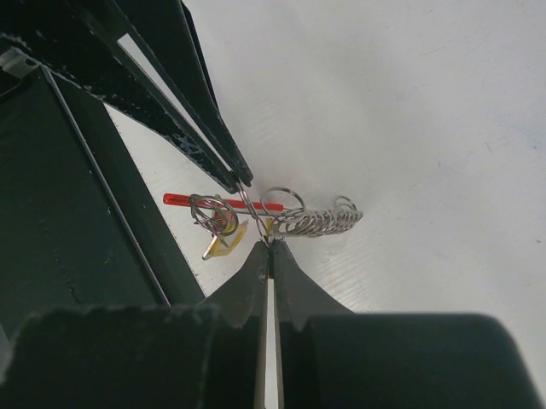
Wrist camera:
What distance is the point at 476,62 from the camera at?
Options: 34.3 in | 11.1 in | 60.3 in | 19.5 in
11.1 in
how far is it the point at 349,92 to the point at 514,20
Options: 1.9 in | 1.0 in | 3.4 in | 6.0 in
6.0 in
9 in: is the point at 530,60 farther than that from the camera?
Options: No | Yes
Yes
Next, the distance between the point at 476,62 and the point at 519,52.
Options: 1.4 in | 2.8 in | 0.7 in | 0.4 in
1.4 in
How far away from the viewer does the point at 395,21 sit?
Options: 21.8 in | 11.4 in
11.4 in
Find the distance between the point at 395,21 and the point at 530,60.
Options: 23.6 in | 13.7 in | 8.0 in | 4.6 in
4.6 in
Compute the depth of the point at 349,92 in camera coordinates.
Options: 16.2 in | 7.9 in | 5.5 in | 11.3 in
11.3 in
